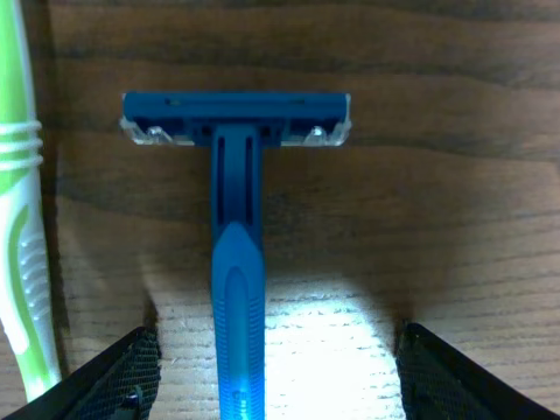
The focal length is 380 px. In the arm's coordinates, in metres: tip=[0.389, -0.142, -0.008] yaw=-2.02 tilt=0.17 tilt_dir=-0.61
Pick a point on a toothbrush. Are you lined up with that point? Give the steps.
Toothbrush: at (8, 204)
Spot straight below the gripper: (266, 345)
Offset right in the image ≈ -0.050 m
Offset up in the image ≈ 0.040 m
Image right, in the arm's axes = (cos(yaw), sin(yaw)) = (cos(-2.02), sin(-2.02)) = (-0.434, -0.901)
Image up, in the arm's axes = (-sin(yaw), cos(yaw)) = (0.901, -0.434)
Move = offset right * image right + offset up * image up = -0.050 * (-0.434, -0.901) + 0.040 * (0.901, -0.434) = (0.058, 0.028) m
New position = tip + move = (0.389, -0.142) + (0.058, 0.028) = (0.447, -0.114) m
Distance to move = sqrt(0.058^2 + 0.028^2) = 0.064 m
Lined up (within 0.02 m)? 0.064 >= 0.02, so no
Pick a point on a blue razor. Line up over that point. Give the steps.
Blue razor: at (235, 123)
Spot straight below the gripper: (266, 345)
Offset right in the image ≈ -0.007 m
Offset up in the image ≈ 0.056 m
Image right, in the arm's axes = (cos(yaw), sin(yaw)) = (cos(-2.02), sin(-2.02)) = (-0.434, -0.901)
Image up, in the arm's axes = (-sin(yaw), cos(yaw)) = (0.901, -0.434)
Move = offset right * image right + offset up * image up = -0.007 * (-0.434, -0.901) + 0.056 * (0.901, -0.434) = (0.053, -0.018) m
New position = tip + move = (0.389, -0.142) + (0.053, -0.018) = (0.442, -0.160) m
Distance to move = sqrt(0.053^2 + (-0.018)^2) = 0.056 m
Lined up already (within 0.02 m)? 0.056 >= 0.02, so no
